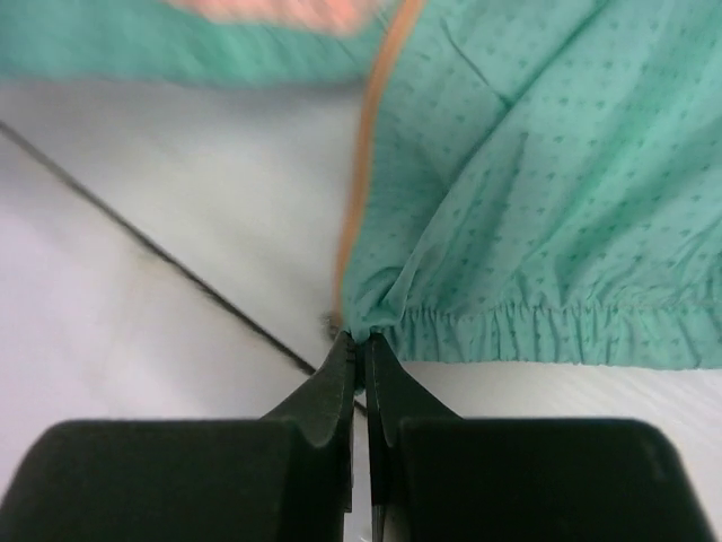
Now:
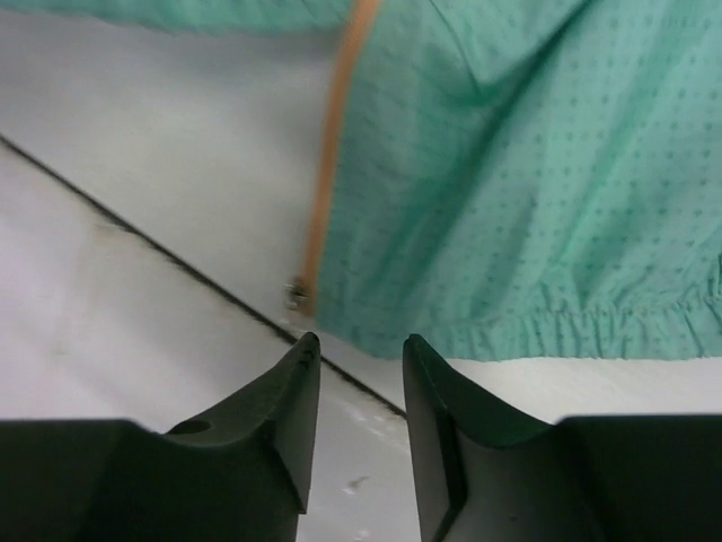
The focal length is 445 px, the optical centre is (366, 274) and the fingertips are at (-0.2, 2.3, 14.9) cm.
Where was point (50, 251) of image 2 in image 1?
[97, 279]
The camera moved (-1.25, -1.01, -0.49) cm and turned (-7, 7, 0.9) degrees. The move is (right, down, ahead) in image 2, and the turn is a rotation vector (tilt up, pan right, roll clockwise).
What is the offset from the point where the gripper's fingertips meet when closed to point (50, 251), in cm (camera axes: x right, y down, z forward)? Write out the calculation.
In image 1: (97, 279)
Lens distortion: small
With the camera's turn undone = (97, 279) rotated by (7, -7, -0.9) degrees = (14, 227)
Shift in x = 14 - 50 = -36 px
Pixels from centre = 14 - 366 = -352 px
Depth = (focal length * move right - pixels from centre * move ahead) / shift = (445 * (-1.25) - (-352) * (-0.49)) / (-36) = (-556.25 - 172.48) / (-36) = -728.73 / (-36) = 20.2 cm
Right of the camera: about -14.6 cm
Down from the camera: about -1.0 cm
Offset = (right, down, depth) - fingertips = (-14.6, -1.0, 20.2) - (-0.2, 2.3, 14.9) = (-14.4, -3.3, 5.3) cm
If I closed now, would that point be between the fingertips? no
